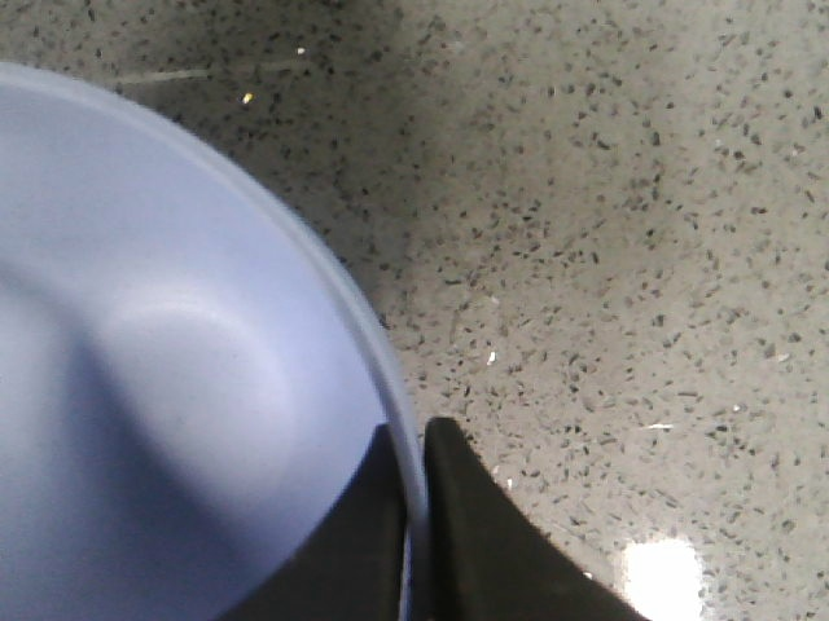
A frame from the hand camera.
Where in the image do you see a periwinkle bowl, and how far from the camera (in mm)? [157, 362], 145 mm
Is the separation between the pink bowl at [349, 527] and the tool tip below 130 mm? I can't find the pink bowl in this picture.
